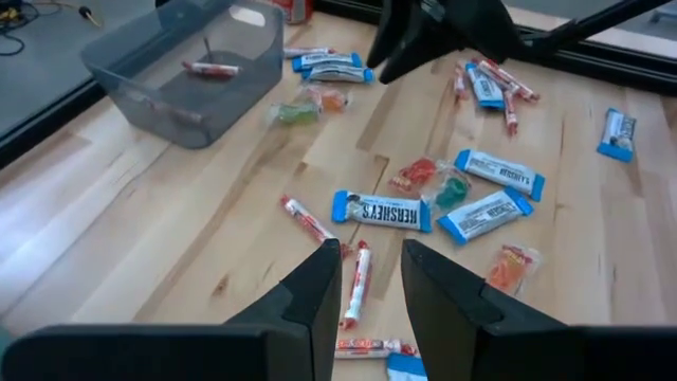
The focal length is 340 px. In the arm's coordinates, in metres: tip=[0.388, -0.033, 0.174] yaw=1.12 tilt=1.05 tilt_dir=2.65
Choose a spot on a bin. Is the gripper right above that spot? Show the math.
Bin: pixel (180, 105)
Where the gripper would land: (336, 379)
Offset right in the image ≈ -0.158 m
Offset up in the image ≈ 0.219 m
Image right, in the arm's axes = (cos(yaw), sin(yaw)) = (cos(1.12), sin(1.12)) = (0.436, 0.900)
Image up, in the arm's axes = (-sin(yaw), cos(yaw)) = (-0.900, 0.436)
Move = offset right × image right + offset up × image up = -0.158 × (0.436, 0.900) + 0.219 × (-0.900, 0.436) = (-0.266, -0.047) m
Goal = tip + move = (0.388, -0.033) + (-0.266, -0.047) = (0.122, -0.080) m
Length of the move = √((-0.266)² + (-0.047)²) = 0.270 m
Lined up (within 0.02 m)? 0.270 ≥ 0.02, so no
